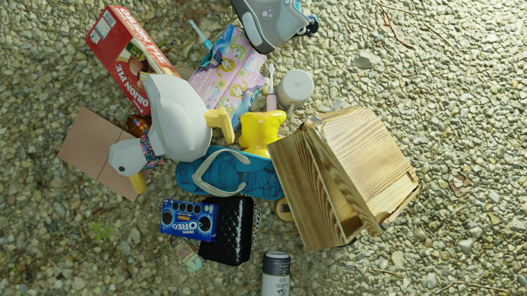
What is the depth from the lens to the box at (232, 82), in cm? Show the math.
Edge pixels: (233, 25), (233, 129)
Physical size parallel to the image plane ≈ 25.1 cm
Size in pixels = 129 - 25 = 104 px
Focal length ≈ 380 px
Distance = focal length × physical size / size in pixels = 380 × 25.1 / 104 = 91.7 cm
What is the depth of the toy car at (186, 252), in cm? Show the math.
Edge pixels: (169, 235), (200, 271)
Physical size parallel to the image plane ≈ 11.1 cm
Size in pixels = √((200 - 169)² + (271 - 235)²) = 48 px
Distance = focal length × physical size / size in pixels = 380 × 11.1 / 48 = 87.9 cm
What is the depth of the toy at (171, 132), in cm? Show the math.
Edge pixels: (116, 143), (232, 142)
Physical size parallel to the image plane ≈ 24.6 cm
Size in pixels = √((232 - 116)² + (143 - 142)²) = 116 px
Distance = focal length × physical size / size in pixels = 380 × 24.6 / 116 = 80.6 cm
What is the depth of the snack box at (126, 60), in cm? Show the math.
Edge pixels: (88, 32), (150, 113)
Physical size parallel to the image plane ≈ 23.3 cm
Size in pixels = √((150 - 88)² + (113 - 32)²) = 102 px
Distance = focal length × physical size / size in pixels = 380 × 23.3 / 102 = 86.8 cm
